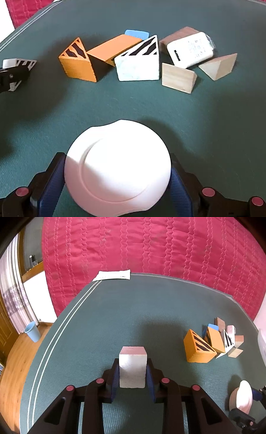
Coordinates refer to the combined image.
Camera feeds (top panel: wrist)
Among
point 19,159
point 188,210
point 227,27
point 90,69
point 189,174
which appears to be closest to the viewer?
point 188,210

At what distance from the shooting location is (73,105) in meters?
0.173

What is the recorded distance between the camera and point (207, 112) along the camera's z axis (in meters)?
0.151

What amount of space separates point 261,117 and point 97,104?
160 millimetres

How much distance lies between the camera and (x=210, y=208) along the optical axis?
0.064 m

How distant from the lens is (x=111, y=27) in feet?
0.886

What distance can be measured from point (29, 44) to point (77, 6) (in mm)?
168

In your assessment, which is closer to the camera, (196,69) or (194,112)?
(194,112)

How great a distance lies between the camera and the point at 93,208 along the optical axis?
3.55 inches

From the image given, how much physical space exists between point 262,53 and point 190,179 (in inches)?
8.67

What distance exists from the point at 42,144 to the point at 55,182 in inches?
2.89

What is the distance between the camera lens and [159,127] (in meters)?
0.148

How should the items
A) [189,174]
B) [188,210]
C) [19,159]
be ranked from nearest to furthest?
[188,210] < [189,174] < [19,159]

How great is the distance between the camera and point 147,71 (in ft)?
0.571

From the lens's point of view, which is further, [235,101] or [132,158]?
[235,101]

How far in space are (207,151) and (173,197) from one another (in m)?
0.054

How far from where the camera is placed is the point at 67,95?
0.182 m

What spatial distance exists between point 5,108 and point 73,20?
0.224 meters

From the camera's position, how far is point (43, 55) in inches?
9.65

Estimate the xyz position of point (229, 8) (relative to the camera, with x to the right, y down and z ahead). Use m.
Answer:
(0.207, -0.205, 0.299)

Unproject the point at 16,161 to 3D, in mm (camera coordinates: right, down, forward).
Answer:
(-105, 49, 137)

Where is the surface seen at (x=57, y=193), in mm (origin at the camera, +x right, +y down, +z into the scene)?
(-41, 48, 87)

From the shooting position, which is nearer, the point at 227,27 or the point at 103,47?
the point at 103,47
